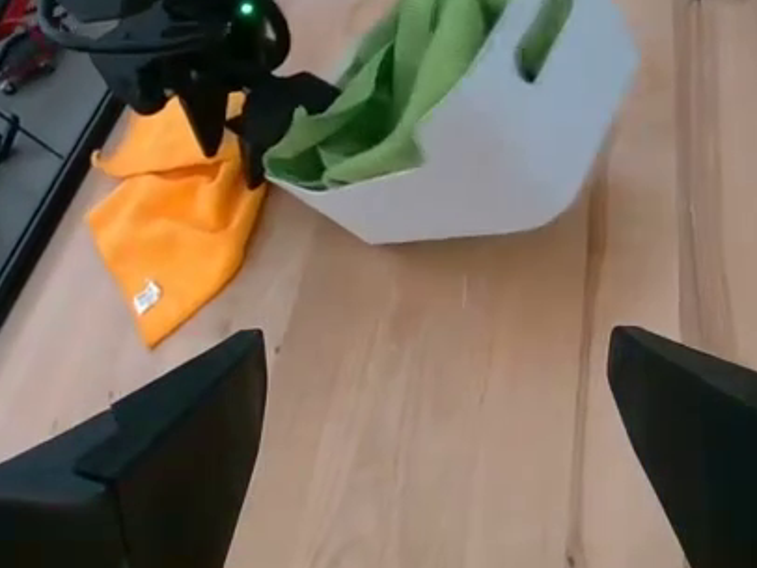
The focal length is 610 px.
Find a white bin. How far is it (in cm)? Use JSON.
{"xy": [511, 136], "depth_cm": 26.3}
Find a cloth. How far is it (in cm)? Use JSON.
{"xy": [345, 146], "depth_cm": 33.6}
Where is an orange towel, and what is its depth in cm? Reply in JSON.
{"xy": [172, 222], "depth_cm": 48.7}
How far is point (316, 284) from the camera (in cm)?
41.4
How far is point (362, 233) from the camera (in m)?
0.38
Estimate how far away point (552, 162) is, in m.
0.28
